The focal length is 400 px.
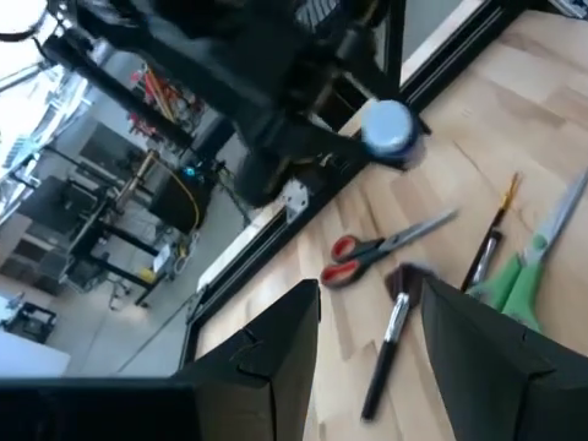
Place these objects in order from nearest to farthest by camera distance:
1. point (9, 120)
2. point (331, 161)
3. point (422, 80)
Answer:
point (422, 80) < point (331, 161) < point (9, 120)

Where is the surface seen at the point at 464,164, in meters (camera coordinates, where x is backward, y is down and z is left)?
(-0.410, -0.060, -0.184)

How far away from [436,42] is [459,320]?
2.063ft

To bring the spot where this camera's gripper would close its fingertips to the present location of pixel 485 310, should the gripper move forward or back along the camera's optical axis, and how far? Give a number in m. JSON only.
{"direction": "back", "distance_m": 0.027}

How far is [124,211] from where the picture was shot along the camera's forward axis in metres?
5.078

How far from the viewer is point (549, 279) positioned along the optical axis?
26.8cm

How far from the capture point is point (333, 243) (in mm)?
540

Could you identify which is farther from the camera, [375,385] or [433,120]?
[433,120]

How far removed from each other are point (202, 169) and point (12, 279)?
203.56 inches

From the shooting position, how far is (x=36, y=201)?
401.0 centimetres

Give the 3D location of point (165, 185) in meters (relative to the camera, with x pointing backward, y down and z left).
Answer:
(-4.776, -0.405, 1.470)

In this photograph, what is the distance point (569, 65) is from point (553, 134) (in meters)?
0.090

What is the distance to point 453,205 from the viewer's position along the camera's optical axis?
39.1 centimetres

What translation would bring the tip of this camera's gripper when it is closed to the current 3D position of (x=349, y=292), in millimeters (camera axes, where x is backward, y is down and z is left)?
(-344, 62, -43)

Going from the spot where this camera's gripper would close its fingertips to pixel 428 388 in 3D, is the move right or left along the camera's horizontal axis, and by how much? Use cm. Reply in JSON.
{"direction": "right", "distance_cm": 8.4}

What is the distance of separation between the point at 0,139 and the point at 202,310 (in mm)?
5021

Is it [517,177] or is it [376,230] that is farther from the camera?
[376,230]

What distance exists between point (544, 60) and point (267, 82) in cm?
34.6

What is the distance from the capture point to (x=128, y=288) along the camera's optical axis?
208.38 inches

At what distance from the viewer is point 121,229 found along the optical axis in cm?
501.9

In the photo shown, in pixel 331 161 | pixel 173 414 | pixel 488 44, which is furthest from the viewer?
pixel 331 161

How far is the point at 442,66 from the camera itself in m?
0.524

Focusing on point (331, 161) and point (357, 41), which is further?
point (331, 161)

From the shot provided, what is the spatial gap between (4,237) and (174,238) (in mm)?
2023

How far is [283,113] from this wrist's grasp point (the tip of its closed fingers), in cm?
18.9

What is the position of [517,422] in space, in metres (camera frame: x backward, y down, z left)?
(-0.058, 0.031, -0.035)

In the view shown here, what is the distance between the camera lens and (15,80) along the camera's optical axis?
4175 mm
